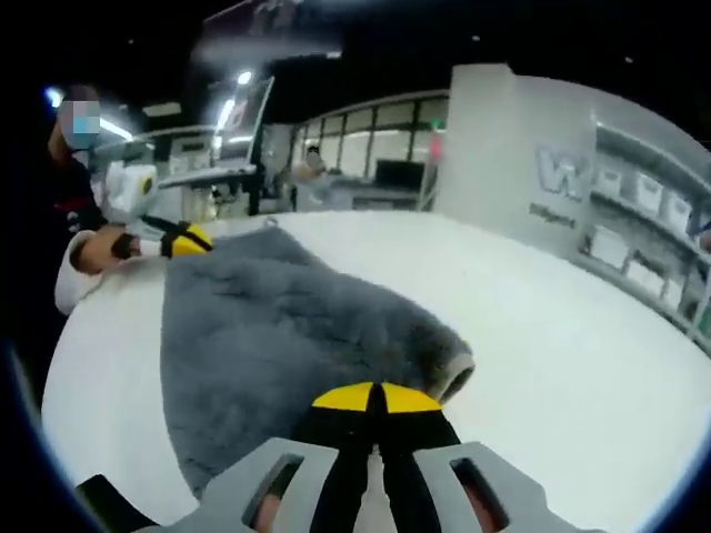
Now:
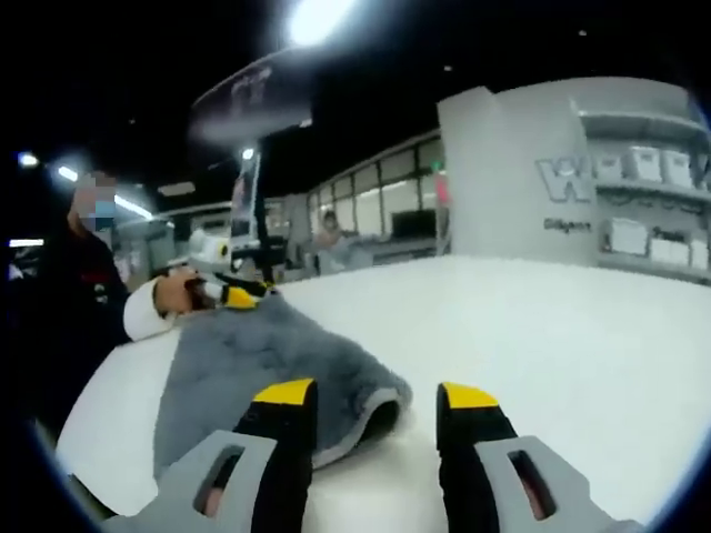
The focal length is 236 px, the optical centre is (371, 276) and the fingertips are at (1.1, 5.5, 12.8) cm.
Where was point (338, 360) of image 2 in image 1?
[395, 317]
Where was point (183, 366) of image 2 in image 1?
[180, 311]
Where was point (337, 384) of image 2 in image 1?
[399, 345]
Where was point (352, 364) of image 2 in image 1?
[415, 320]
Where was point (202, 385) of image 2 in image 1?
[214, 343]
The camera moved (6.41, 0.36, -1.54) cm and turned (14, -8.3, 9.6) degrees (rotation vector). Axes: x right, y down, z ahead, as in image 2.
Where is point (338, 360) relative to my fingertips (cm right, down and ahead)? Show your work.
Same point in image 1: (395, 317)
Lens distortion: small
Without the rotation = (395, 317) rotated by (-14, 8.3, -9.6) degrees = (446, 374)
Shift in x = 446 - 338 = 108 px
Pixels from centre = 446 - 371 = 75 px
Depth = (focal length * move right - pixels from centre * move ahead) / shift = (236 * 6.41 - 75 * (-1.54)) / 108 = (1512.76 - (-115.5)) / 108 = 1628.26 / 108 = 15.1 cm
Right of the camera ~ -2.2 cm
Down from the camera ~ 5.6 cm
Offset = (right, down, depth) - fingertips = (-2.2, 5.6, 15.1) - (1.1, 5.5, 12.8) = (-3.3, 0.1, 2.3) cm
If I closed now, would that point be between the fingertips? no
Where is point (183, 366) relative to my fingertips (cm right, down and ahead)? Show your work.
Same point in image 1: (180, 311)
Lens distortion: too large to triangulate
Depth by eye ~ 16.4 cm
Right of the camera ~ -18.4 cm
Down from the camera ~ 8.9 cm
Offset = (right, down, depth) - fingertips = (-18.4, 8.9, 16.4) - (1.1, 5.5, 12.8) = (-19.5, 3.4, 3.6) cm
If I closed now, would that point be between the fingertips? no
